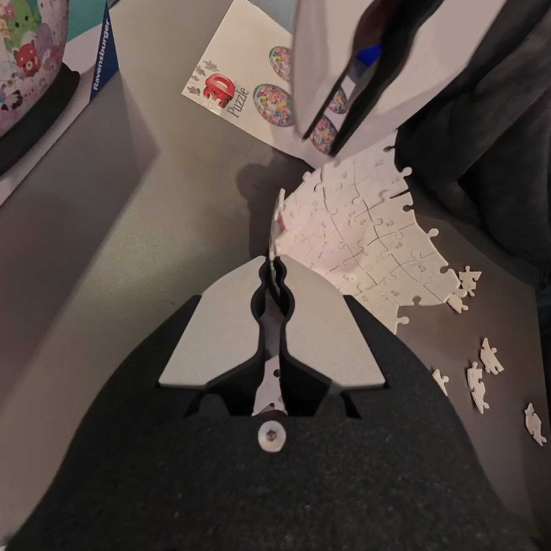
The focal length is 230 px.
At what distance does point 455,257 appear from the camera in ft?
0.911

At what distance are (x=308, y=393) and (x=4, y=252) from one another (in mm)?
159

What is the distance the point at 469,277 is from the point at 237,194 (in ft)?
0.941

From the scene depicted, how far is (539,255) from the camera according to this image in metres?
0.293

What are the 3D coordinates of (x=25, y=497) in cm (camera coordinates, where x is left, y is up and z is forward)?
(10.9, -9.7, 10.1)

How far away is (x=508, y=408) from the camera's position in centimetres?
25.5

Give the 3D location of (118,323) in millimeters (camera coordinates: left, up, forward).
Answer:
(87, -27, 128)

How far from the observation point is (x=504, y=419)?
0.247 metres

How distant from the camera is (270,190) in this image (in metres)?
0.190

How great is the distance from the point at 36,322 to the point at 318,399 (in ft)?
0.458

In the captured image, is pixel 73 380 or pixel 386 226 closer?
pixel 73 380

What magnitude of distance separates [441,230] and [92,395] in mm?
352

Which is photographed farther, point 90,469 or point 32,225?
point 32,225

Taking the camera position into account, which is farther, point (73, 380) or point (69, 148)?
point (69, 148)

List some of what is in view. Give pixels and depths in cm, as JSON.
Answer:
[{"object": "printed leaflet", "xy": [238, 89], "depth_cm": 19.9}]

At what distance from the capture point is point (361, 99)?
0.086 m

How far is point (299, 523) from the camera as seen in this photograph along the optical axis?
0.038m

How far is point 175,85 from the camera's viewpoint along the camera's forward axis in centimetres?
17.5
